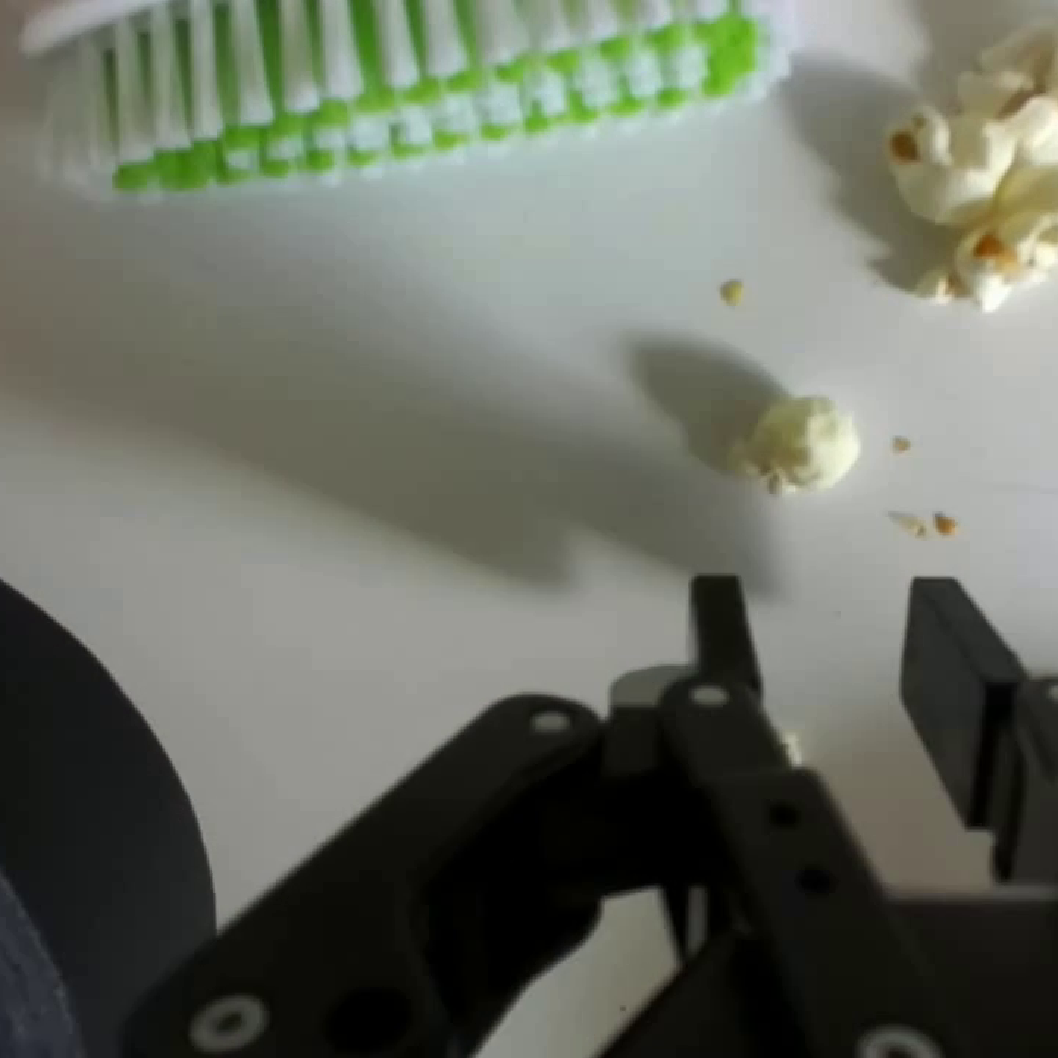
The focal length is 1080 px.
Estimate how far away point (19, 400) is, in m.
0.18
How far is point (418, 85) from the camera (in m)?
0.14
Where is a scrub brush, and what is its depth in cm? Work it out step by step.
Location: (215, 93)
Edges: (49, 96), (751, 96)
Apparent span = 751 - 49 = 702 px
Real span: about 9.6 cm
Depth = focal length * real span / apparent span = 1080 * 9.6 / 702 = 14.8 cm
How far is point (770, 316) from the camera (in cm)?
17.5
